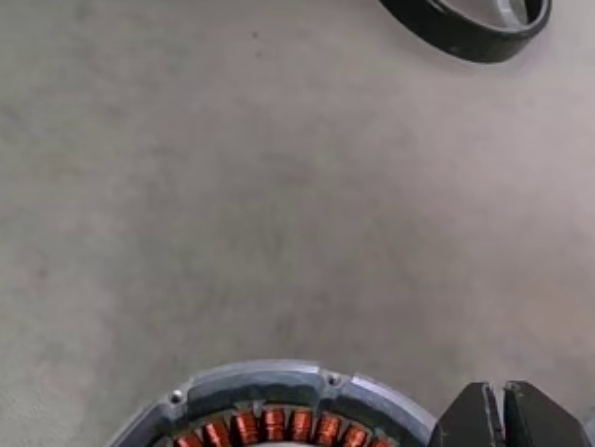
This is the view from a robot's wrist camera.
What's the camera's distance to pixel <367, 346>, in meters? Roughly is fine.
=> About 0.20 meters
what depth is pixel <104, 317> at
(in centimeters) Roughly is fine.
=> About 19 centimeters
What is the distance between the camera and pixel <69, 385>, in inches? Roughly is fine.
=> About 7 inches
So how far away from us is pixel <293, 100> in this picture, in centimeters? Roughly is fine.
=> About 25 centimeters
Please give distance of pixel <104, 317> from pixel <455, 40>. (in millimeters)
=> About 157 millimeters
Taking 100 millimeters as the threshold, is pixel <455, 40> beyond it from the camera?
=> Yes
